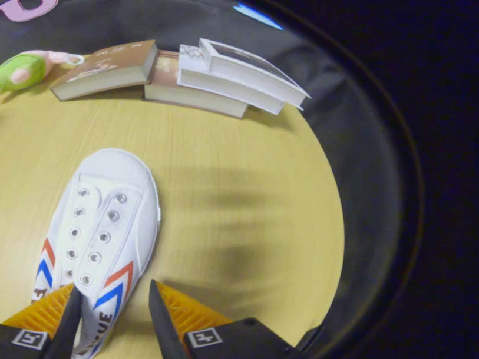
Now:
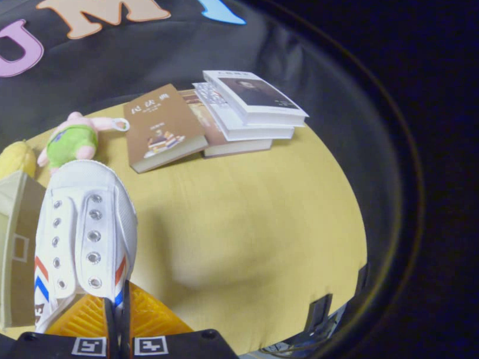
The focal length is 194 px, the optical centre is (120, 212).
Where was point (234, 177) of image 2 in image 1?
[166, 126]
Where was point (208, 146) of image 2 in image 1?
[148, 84]
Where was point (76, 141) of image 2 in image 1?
[18, 65]
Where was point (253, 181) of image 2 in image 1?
[192, 138]
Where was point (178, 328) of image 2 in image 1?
on the gripper
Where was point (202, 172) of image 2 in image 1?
[128, 112]
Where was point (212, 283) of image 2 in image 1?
hidden
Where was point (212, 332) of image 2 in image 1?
on the gripper
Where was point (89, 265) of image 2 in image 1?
moved
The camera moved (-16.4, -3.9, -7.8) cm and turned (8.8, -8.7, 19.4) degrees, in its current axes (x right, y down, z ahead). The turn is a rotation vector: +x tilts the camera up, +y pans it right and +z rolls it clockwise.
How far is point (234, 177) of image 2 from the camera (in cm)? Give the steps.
Same point in image 1: (166, 126)
Lens distortion: too large to triangulate
Depth by eye ≈ 32.3 cm
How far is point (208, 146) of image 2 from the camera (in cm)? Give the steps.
Same point in image 1: (148, 84)
Lens distortion: too large to triangulate
Depth by eye ≈ 32.3 cm
